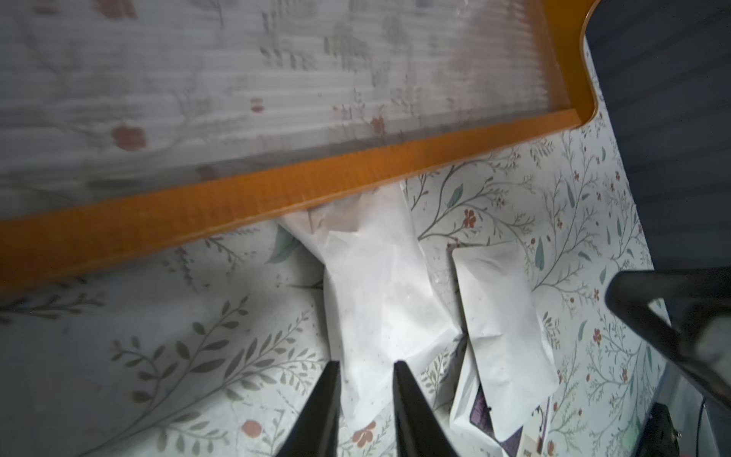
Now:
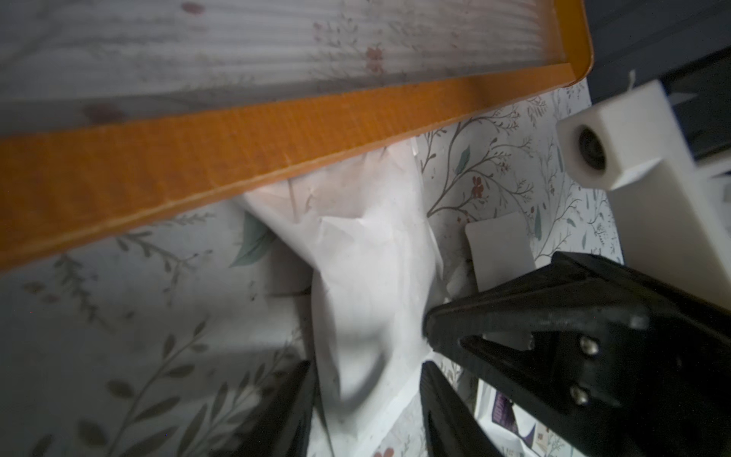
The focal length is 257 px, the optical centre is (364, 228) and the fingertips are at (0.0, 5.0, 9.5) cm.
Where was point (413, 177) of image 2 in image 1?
[400, 204]
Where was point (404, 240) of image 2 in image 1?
[392, 249]
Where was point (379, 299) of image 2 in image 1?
[370, 287]
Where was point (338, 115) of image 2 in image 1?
[340, 169]
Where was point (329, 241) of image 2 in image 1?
[333, 246]
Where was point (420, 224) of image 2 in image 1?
[408, 238]
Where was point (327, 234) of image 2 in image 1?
[332, 242]
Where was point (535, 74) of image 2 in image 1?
[536, 121]
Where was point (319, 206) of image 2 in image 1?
[327, 224]
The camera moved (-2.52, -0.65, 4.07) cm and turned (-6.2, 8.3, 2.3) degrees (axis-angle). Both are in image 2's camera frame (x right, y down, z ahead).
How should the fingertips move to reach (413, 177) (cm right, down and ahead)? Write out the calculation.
Match in image 1: (400, 204)
Lens distortion: small
Without the rotation = (400, 204) rotated by (6.2, -8.3, -2.3) degrees = (361, 175)
Shift in x = 361 - 413 = -52 px
Pixels from centre = 361 - 364 = -3 px
Depth = (focal length * move right - pixels from centre * move ahead) / shift = (257 * (-2.52) - (-3) * 4.07) / (-52) = (-647.64 - (-12.21)) / (-52) = -635.43 / (-52) = 12.2 cm
Right of the camera = (x - centre x) * depth / focal length = (413 - 364) * 12.2 / 257 = 2.3 cm
Down from the camera = (y - centre y) * depth / focal length = (177 - 228) * 12.2 / 257 = -2.4 cm
Offset = (right, down, depth) - fingertips = (2.3, -2.4, 12.2) - (0.0, 5.0, 9.5) = (2.3, -7.4, 2.7) cm
Between the fingers? no
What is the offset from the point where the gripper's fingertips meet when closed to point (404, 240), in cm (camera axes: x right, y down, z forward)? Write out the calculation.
Match in image 1: (392, 249)
Lens distortion: small
Without the rotation = (392, 249) rotated by (6.2, -8.3, -2.3) degrees = (355, 221)
Shift in x = 355 - 404 = -49 px
Pixels from centre = 355 - 364 = -9 px
Depth = (focal length * move right - pixels from centre * move ahead) / shift = (257 * (-2.52) - (-9) * 4.07) / (-49) = (-647.64 - (-36.63)) / (-49) = -611.01 / (-49) = 12.5 cm
Right of the camera = (x - centre x) * depth / focal length = (404 - 364) * 12.5 / 257 = 1.9 cm
Down from the camera = (y - centre y) * depth / focal length = (240 - 228) * 12.5 / 257 = 0.6 cm
Offset = (right, down, depth) - fingertips = (1.9, 0.6, 12.5) - (0.0, 5.0, 9.5) = (1.9, -4.4, 3.0) cm
Between the fingers? no
